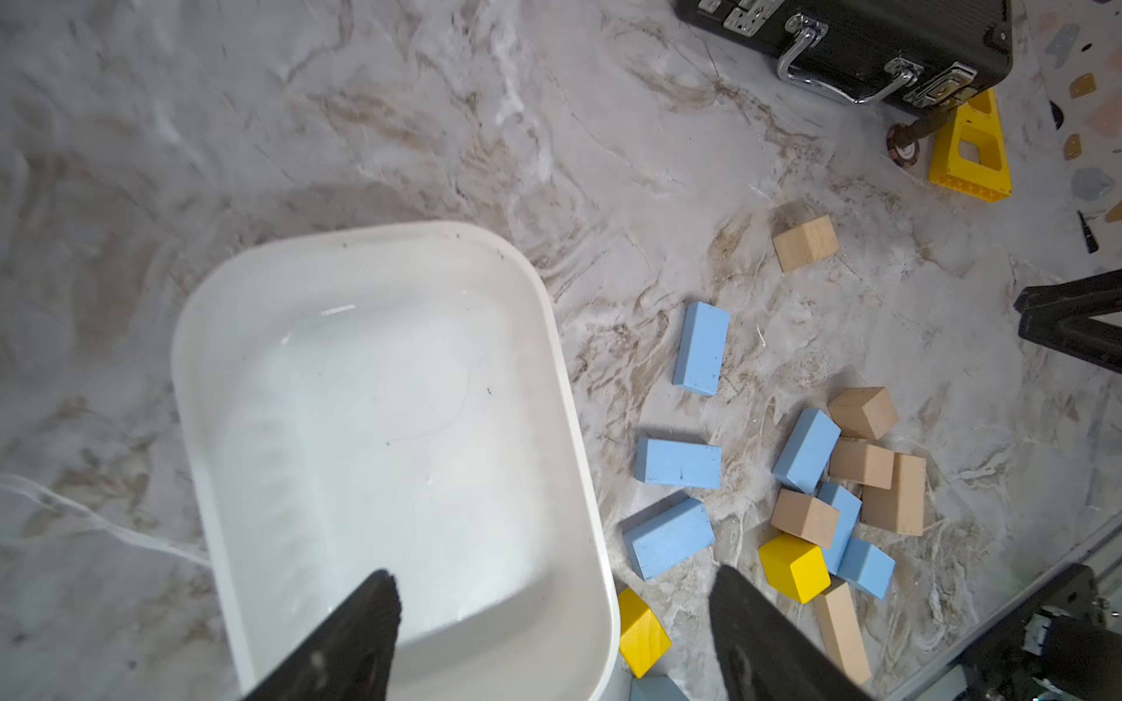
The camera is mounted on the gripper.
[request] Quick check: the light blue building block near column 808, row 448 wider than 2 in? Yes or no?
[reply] No
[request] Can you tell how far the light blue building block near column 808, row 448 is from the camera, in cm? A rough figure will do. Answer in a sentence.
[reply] The distance from the camera to the light blue building block near column 808, row 448 is 31 cm.
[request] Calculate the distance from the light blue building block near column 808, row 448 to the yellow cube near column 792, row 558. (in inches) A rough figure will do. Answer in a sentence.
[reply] The distance from the light blue building block near column 808, row 448 to the yellow cube near column 792, row 558 is 3 in.
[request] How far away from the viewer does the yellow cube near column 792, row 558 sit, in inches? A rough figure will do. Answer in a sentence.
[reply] The depth of the yellow cube near column 792, row 558 is 11 in.
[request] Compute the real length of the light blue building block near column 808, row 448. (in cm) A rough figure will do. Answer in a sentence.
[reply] The longest side of the light blue building block near column 808, row 448 is approximately 6 cm.
